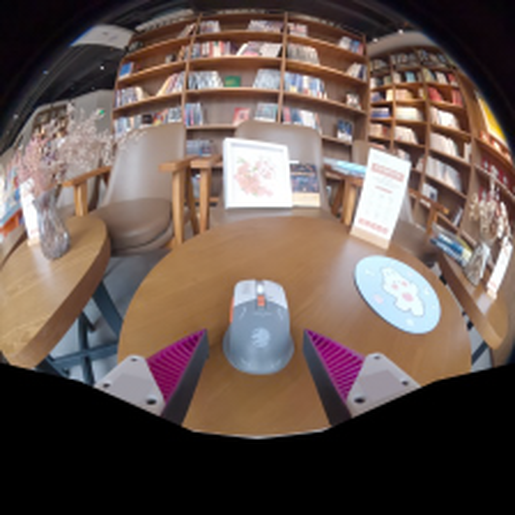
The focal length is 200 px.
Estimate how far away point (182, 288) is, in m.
0.262
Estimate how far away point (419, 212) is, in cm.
193.9
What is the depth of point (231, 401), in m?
0.146
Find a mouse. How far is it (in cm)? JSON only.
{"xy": [258, 339], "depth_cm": 16.9}
